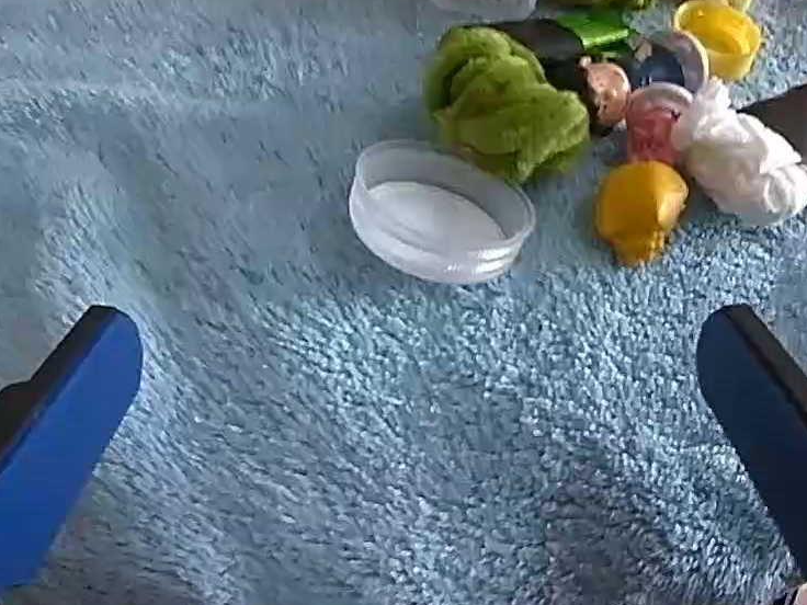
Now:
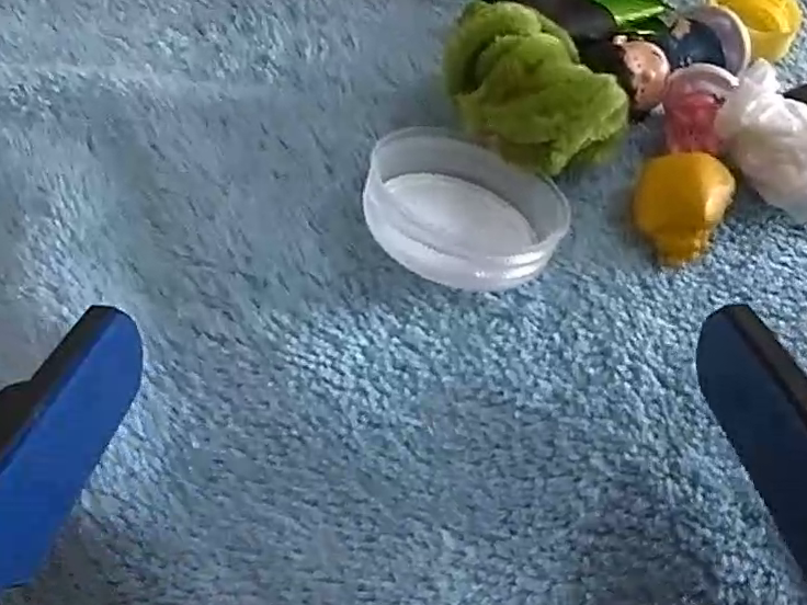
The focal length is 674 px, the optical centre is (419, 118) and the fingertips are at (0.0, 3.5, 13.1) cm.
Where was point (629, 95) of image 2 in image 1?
[591, 112]
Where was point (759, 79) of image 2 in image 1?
[710, 96]
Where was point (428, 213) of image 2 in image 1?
[408, 215]
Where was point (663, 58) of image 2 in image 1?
[625, 78]
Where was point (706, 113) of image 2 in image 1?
[663, 127]
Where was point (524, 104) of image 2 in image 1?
[493, 119]
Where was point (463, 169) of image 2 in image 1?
[441, 178]
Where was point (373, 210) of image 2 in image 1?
[358, 214]
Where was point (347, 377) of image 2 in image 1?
[333, 361]
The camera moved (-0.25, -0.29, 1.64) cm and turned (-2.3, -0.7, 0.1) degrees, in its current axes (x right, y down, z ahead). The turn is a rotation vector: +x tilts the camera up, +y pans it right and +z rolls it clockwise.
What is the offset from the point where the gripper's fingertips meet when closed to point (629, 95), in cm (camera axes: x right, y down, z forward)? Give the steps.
Match in image 1: (591, 112)
Lens distortion: too large to triangulate
Depth ~ 15.3 cm
Right of the camera ~ 5.0 cm
Down from the camera ~ -0.5 cm
From the fingertips = (right, down, depth) - fingertips = (5.0, -0.5, 15.3) - (0.0, 3.5, 13.1) = (5.0, -4.0, 2.2) cm
Would the fingertips close on that exact spot? no
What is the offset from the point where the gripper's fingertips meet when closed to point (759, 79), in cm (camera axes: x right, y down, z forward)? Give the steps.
Match in image 1: (710, 96)
Lens distortion: too large to triangulate
Depth ~ 14.5 cm
Right of the camera ~ 8.1 cm
Down from the camera ~ -0.9 cm
From the fingertips = (right, down, depth) - fingertips = (8.1, -0.9, 14.5) - (0.0, 3.5, 13.1) = (8.1, -4.4, 1.4) cm
Would the fingertips close on that exact spot? no
